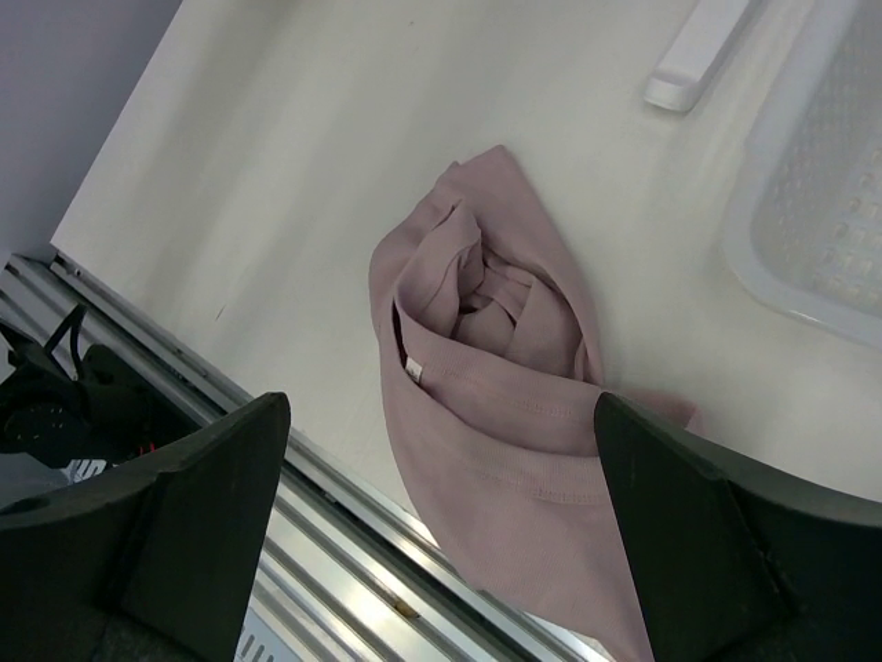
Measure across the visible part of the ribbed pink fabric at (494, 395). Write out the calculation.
True span: about 29.3 cm
Endpoints: (456, 164), (531, 611)
Apparent span = sqrt((531 - 456)^2 + (611 - 164)^2) = 453 px
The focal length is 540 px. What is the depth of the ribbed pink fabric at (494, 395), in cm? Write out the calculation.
Depth = focal length * true span / apparent span = 540 * 29.3 / 453 = 34.9 cm
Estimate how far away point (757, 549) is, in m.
0.074
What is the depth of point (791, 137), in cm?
22.9
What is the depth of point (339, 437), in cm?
39.8
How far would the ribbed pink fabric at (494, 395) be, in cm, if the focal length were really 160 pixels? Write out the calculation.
Depth = focal length * true span / apparent span = 160 * 29.3 / 453 = 10.3 cm
